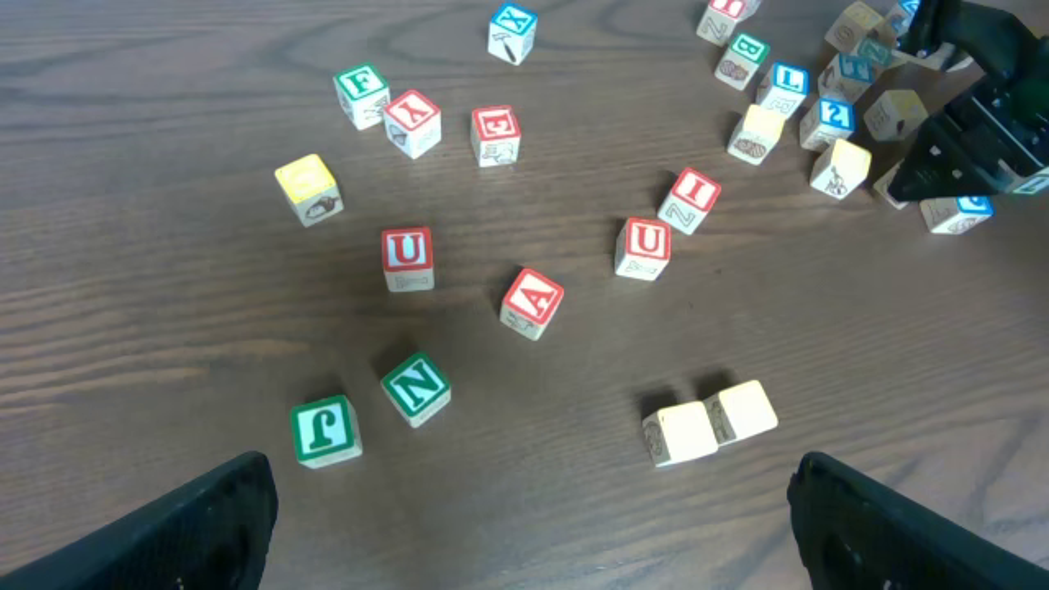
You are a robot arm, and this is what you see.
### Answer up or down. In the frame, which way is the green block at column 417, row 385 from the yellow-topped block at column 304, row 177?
down

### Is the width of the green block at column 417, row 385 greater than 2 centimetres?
yep

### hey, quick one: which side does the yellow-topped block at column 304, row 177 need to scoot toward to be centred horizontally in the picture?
right

